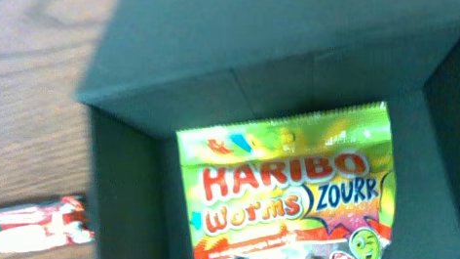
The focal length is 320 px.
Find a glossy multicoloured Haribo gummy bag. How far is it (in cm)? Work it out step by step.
Position in the image: (290, 180)
Edges: (192, 243), (393, 216)
Span in the image = √((393 − 192)² + (243 − 216)²) = 203 px
Real span ≈ 11.8 cm
Distance from the camera = focal length × real span ÷ span in the image = 320 × 11.8 ÷ 203 = 18.6 cm
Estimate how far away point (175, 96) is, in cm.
15.4
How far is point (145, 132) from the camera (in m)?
0.190
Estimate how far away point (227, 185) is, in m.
0.190
